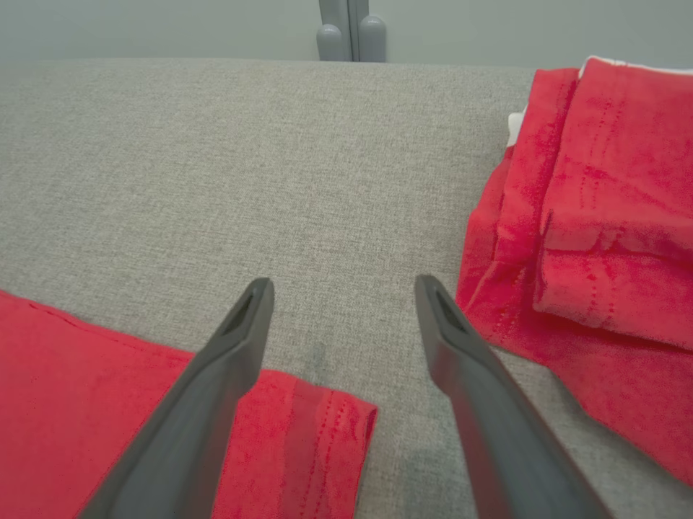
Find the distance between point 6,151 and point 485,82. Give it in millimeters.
328 mm.
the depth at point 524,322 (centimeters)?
13 cm.
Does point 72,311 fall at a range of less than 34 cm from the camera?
Yes.
